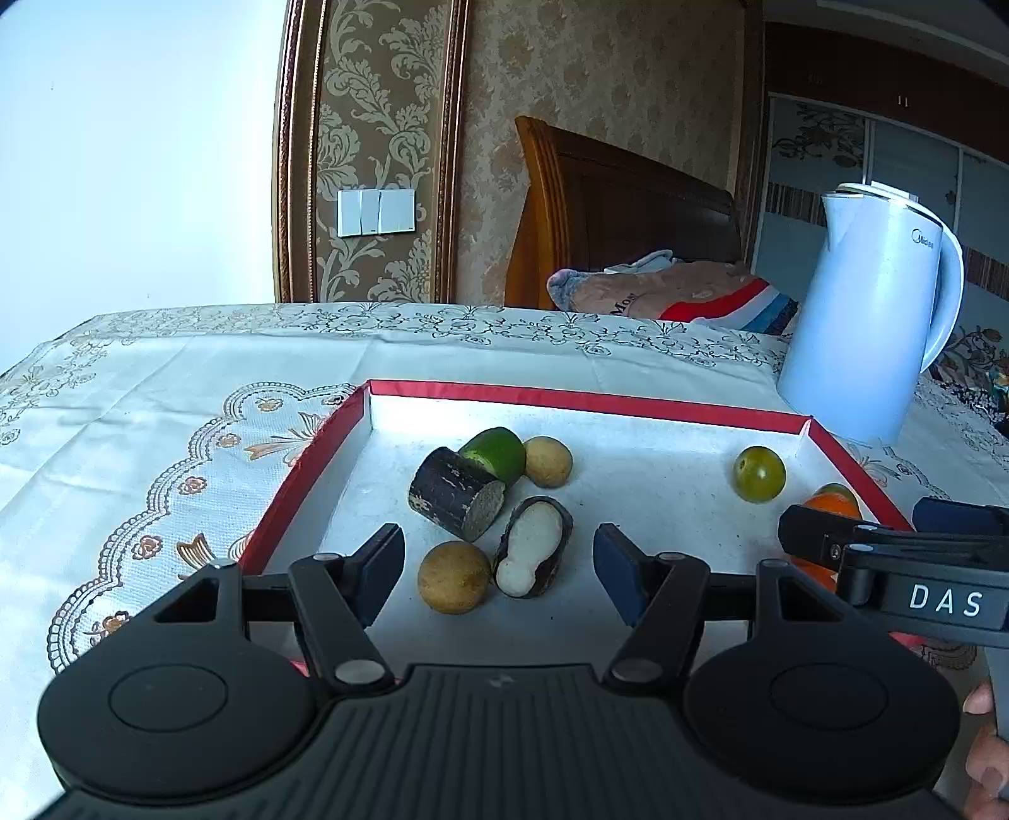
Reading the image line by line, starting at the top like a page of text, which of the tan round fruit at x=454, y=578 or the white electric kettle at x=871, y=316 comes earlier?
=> The white electric kettle.
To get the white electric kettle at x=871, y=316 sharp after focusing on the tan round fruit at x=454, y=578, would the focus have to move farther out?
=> Yes.
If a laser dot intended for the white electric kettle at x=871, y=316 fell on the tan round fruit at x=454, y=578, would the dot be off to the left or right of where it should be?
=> Left.
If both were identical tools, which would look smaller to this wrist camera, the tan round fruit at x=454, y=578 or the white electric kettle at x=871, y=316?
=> The white electric kettle.
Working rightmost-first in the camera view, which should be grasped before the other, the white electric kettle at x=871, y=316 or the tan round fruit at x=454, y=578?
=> The white electric kettle.
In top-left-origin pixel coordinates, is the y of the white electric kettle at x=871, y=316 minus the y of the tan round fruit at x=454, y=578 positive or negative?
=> Negative.
